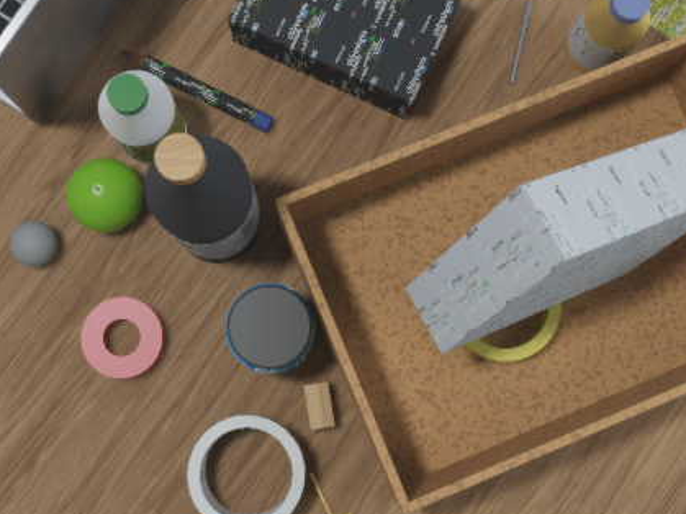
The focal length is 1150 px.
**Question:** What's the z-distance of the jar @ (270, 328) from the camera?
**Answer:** Depth: 901 mm.

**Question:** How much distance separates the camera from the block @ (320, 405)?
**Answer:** The depth is 973 mm.

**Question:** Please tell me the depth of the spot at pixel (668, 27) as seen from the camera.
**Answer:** About 1939 mm from the camera.

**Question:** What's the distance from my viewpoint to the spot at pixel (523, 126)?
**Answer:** 1010 mm or so.

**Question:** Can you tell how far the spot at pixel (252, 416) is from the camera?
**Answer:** 948 mm or so.

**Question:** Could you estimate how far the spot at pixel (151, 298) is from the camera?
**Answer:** Looks like 1004 mm.

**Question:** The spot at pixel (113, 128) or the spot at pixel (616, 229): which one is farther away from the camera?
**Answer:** Farther: the spot at pixel (113, 128)

